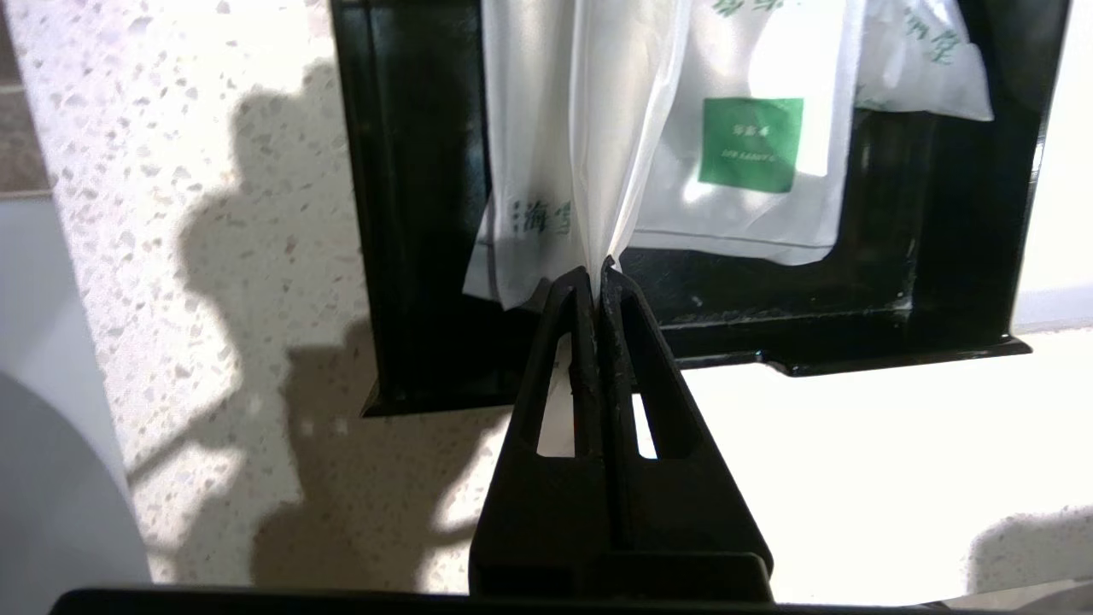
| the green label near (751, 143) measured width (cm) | 3 |
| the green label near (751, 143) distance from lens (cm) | 17 |
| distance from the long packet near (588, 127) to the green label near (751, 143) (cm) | 6 |
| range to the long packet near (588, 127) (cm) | 14 |
